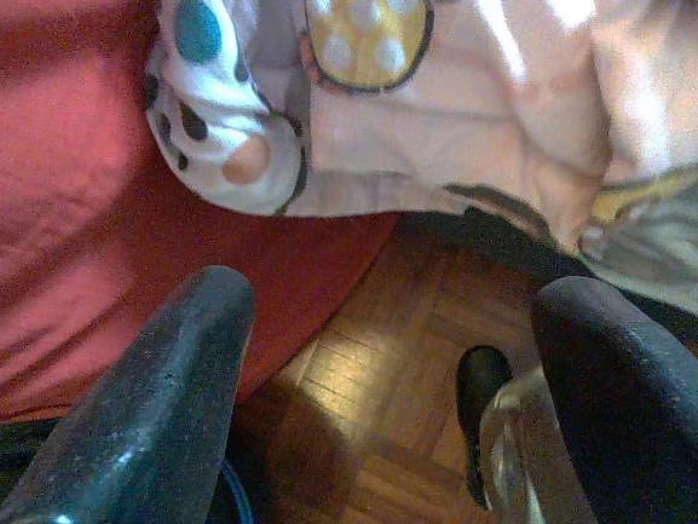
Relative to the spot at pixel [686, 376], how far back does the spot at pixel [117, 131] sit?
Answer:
18.1 centimeters
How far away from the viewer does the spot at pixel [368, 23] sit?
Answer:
21.5 centimeters
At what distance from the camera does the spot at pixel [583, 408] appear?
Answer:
8.1 centimeters
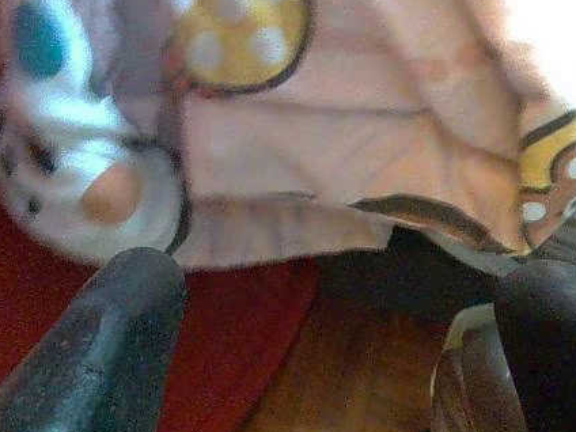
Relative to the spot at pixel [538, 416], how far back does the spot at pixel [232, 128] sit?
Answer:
13.4 centimeters
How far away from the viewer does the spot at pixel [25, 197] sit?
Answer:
22.2 centimeters
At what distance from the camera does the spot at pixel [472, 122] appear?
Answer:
19.6 centimeters
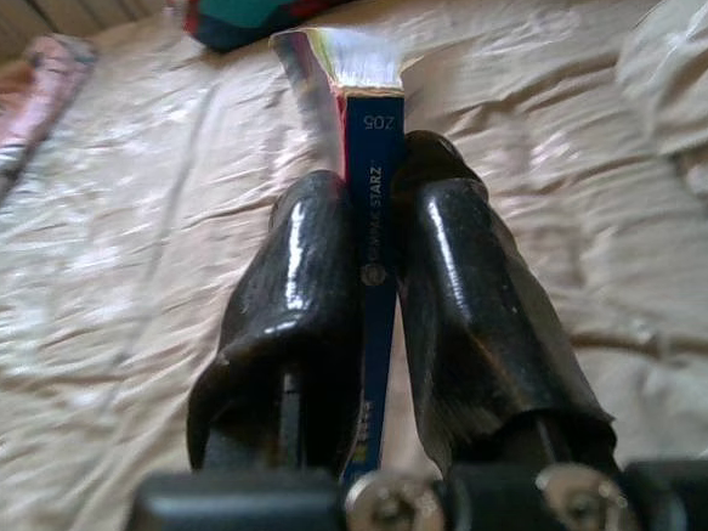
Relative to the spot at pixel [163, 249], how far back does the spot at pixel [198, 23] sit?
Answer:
32.9 centimeters
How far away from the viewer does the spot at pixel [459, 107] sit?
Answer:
58.3 centimeters
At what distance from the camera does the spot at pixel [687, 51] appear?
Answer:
38.6 centimeters
